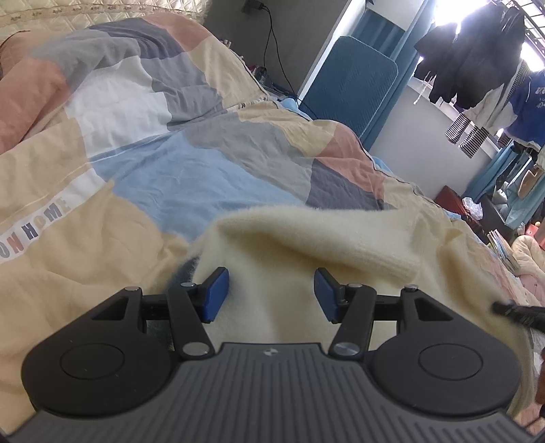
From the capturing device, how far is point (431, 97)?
1040mm

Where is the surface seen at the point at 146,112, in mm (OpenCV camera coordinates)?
(-177, -140, 305)

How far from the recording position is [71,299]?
0.125m

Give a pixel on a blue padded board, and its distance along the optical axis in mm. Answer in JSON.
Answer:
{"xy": [354, 85], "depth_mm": 1108}

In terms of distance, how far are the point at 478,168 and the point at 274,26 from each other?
2.098 metres

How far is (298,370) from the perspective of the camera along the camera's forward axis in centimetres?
5.2

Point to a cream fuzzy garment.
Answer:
[307,245]

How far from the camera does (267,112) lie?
0.545 metres

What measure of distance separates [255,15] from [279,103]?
32.97 inches

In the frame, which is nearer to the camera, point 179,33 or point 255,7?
point 179,33

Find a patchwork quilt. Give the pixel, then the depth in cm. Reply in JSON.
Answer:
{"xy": [191, 170], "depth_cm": 29.5}

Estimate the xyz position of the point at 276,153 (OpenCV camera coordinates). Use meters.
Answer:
(0.005, -0.102, 0.426)

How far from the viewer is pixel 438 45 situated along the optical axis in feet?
3.321

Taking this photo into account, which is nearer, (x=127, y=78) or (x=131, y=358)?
(x=131, y=358)

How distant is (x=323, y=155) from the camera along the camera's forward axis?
496mm

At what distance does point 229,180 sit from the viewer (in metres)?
0.313

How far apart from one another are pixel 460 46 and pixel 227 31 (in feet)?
3.868

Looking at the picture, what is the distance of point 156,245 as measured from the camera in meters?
0.202

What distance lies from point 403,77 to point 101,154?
2.051 meters

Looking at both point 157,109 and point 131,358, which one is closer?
point 131,358
